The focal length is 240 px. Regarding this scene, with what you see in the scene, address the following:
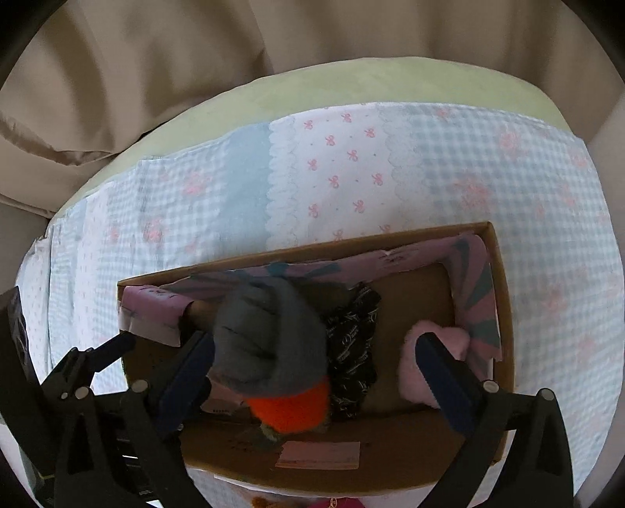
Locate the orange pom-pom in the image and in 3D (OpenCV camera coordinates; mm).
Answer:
[291,406], at (-16, 108, 161)

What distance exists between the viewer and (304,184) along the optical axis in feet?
0.832

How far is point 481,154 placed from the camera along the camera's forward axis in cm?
20.8

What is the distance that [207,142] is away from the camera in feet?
1.018

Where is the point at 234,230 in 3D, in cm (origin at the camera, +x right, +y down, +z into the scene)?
(-9.0, -4.0, 26.4)

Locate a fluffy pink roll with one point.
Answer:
(413, 372)

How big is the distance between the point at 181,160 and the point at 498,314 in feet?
1.411

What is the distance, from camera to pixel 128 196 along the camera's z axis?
0.341 metres

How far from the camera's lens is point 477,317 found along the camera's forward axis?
0.449ft

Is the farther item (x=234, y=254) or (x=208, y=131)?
(x=208, y=131)

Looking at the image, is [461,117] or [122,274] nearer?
[461,117]

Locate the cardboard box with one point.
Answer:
[391, 468]

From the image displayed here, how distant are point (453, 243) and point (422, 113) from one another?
0.680ft

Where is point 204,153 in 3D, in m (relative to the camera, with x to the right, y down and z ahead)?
(-0.162, -0.167, 0.304)

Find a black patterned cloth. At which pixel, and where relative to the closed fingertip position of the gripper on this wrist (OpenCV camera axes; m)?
(351,352), offset (0.029, 0.033, 0.052)

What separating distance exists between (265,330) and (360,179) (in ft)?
0.587

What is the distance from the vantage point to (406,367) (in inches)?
6.38

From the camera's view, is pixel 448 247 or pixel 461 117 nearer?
pixel 448 247

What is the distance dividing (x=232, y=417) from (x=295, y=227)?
0.711 feet

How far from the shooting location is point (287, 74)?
0.311 metres

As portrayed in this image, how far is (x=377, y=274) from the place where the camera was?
0.194 metres
